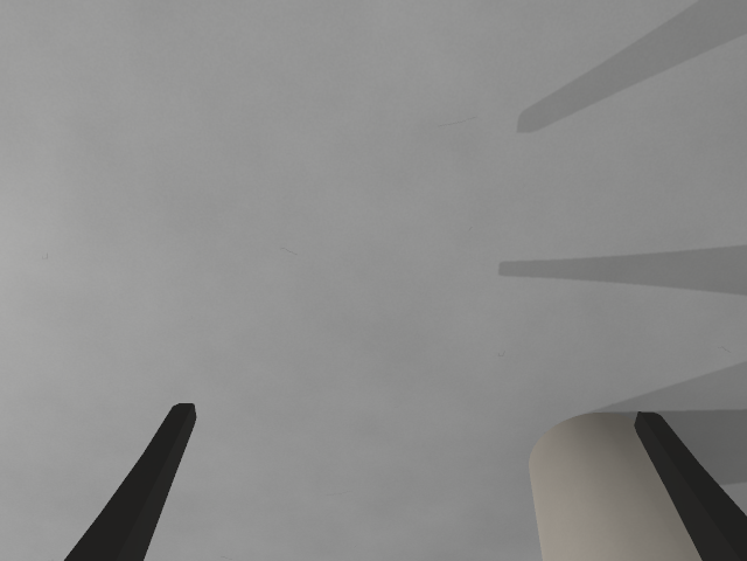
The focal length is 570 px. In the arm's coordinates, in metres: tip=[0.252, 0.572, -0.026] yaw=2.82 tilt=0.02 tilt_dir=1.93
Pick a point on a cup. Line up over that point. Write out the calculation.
Cup: pixel (602, 496)
Where the gripper would land: (401, 267)
Offset right in the image ≈ 0.066 m
Offset up in the image ≈ -0.061 m
Image right, in the arm's axes = (cos(yaw), sin(yaw)) = (cos(2.82), sin(2.82)) = (-0.949, 0.316)
Image up, in the arm's axes = (-sin(yaw), cos(yaw)) = (-0.316, -0.949)
Move = offset right × image right + offset up × image up = 0.066 × (-0.949, 0.316) + (-0.061) × (-0.316, -0.949) = (-0.043, 0.079) m
Target = tip + move = (0.252, 0.572) + (-0.043, 0.079) = (0.209, 0.651) m
Distance to move = √((-0.043)² + 0.079²) = 0.090 m
Lined up already (within 0.02 m)? 0.090 ≥ 0.02, so no
